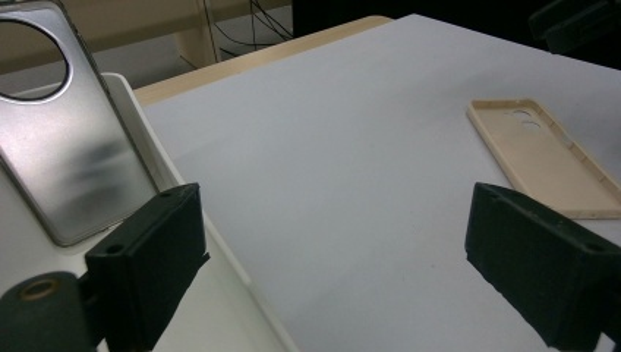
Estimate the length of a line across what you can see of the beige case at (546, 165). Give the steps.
Physical size ≈ 17.2 cm
Opposite edges: (480, 99), (599, 219)
Size in the image = √((599 − 480)² + (219 − 99)²) = 169 px
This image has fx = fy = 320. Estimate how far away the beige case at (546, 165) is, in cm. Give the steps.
Depth = focal length × physical size ÷ size in the image = 320 × 17.2 ÷ 169 = 32.6 cm
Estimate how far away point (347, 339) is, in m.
0.193
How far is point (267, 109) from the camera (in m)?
0.385
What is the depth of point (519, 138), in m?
0.334
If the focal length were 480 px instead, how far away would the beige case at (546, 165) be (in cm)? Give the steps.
Depth = focal length × physical size ÷ size in the image = 480 × 17.2 ÷ 169 = 48.9 cm
